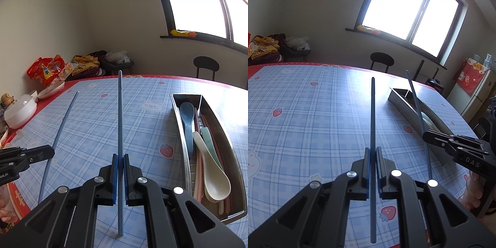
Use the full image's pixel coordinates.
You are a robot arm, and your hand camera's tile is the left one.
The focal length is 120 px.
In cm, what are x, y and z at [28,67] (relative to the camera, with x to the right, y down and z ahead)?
(-69.4, -42.6, 56.9)

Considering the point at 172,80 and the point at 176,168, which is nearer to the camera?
the point at 176,168

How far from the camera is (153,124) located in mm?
260

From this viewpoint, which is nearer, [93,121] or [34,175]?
[34,175]

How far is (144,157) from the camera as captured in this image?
0.200m

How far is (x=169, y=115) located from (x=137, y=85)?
0.215 meters

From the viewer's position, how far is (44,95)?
549mm

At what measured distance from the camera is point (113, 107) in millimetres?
343

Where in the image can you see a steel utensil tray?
(229, 162)

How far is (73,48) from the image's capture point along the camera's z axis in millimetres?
897

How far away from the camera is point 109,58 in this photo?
99.6 centimetres

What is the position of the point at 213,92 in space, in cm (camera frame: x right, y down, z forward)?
(32.3, -11.6, 32.4)

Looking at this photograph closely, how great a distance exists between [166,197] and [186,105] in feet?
0.811

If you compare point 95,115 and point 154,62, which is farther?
point 154,62

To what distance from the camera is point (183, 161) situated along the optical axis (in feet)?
0.540

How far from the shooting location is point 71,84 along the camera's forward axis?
0.656 metres

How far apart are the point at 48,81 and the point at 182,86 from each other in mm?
775

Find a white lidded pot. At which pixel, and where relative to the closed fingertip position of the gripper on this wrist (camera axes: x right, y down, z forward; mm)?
(20,112), offset (-461, -94, 246)

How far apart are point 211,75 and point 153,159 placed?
1.182 meters
